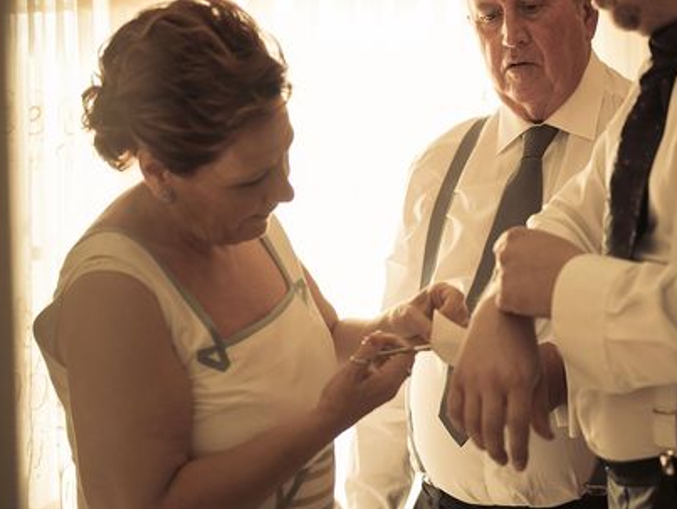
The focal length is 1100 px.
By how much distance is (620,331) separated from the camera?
107cm

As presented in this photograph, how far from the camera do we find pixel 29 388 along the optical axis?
3.18 m

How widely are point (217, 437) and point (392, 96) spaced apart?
186 cm

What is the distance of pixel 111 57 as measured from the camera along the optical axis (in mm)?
1470

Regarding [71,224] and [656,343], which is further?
[71,224]

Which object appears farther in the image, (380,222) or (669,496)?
(380,222)

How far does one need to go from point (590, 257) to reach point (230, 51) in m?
0.58

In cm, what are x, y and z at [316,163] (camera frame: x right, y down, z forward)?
(-6, -26, 321)

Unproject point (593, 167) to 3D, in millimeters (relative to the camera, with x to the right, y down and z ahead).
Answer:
(324, -111, 1377)

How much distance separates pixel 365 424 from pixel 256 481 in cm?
85

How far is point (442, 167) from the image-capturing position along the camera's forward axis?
2209mm

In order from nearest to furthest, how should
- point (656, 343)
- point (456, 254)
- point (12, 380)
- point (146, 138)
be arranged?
1. point (656, 343)
2. point (146, 138)
3. point (456, 254)
4. point (12, 380)

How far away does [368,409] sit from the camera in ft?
4.97

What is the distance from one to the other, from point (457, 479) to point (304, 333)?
472 millimetres

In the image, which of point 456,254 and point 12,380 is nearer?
point 456,254

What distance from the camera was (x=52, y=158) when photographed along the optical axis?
10.5 ft

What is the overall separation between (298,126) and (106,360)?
6.31 feet

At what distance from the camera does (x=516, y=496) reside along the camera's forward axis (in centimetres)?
184

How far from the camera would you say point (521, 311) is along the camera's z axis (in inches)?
47.2

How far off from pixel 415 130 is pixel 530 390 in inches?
78.9

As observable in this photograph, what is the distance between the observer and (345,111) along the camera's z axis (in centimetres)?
319

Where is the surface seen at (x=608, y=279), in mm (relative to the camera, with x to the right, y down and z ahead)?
(269, 25, 1084)

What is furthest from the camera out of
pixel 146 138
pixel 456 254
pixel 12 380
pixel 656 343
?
pixel 12 380
